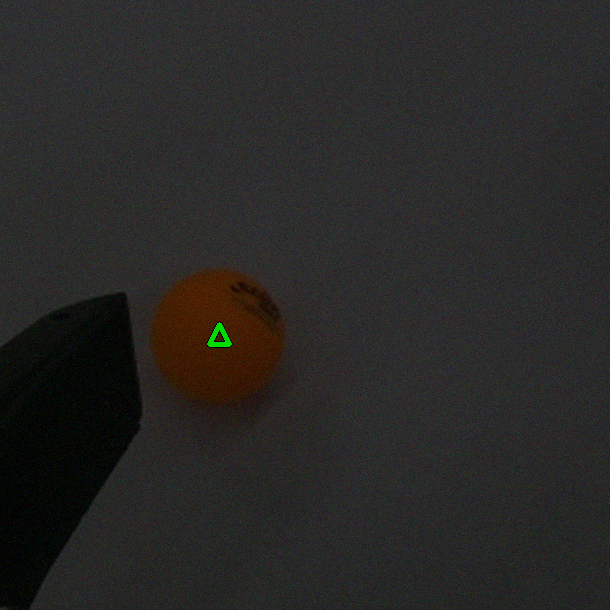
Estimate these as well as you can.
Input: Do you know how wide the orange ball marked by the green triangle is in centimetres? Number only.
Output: 3.8
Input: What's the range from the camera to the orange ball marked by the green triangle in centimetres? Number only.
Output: 15.5
